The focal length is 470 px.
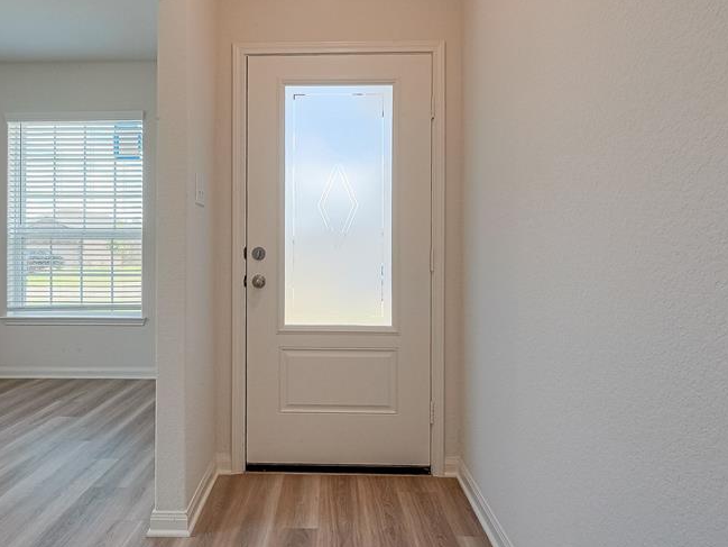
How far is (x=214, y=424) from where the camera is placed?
2238 millimetres

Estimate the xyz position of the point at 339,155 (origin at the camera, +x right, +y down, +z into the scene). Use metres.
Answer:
(-0.13, -0.59, 2.31)

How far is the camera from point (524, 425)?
5.07 ft

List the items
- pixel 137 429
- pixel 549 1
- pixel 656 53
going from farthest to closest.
pixel 137 429 → pixel 549 1 → pixel 656 53

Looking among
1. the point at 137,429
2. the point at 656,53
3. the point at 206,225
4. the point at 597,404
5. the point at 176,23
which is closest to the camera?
the point at 656,53

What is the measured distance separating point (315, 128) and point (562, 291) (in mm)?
1480

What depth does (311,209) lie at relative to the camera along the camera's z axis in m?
2.31

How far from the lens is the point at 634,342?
0.97 m

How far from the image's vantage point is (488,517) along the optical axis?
6.14ft

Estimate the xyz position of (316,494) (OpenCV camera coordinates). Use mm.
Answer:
(-218, 958, 2099)

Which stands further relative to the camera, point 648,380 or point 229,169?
point 229,169

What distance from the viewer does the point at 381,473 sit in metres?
2.35

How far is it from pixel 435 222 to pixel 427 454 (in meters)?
1.12

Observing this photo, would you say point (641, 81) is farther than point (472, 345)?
No

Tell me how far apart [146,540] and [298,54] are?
2.16 meters

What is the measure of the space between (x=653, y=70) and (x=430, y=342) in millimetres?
1637

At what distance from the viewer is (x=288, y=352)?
7.62 ft

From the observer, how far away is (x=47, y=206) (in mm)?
3851

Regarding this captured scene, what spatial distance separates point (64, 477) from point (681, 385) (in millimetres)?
2467

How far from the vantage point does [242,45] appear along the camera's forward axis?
2202 millimetres

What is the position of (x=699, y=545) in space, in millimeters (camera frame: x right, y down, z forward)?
(515, 419, 810)

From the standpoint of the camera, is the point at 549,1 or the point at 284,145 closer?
the point at 549,1

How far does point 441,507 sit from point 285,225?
1416mm
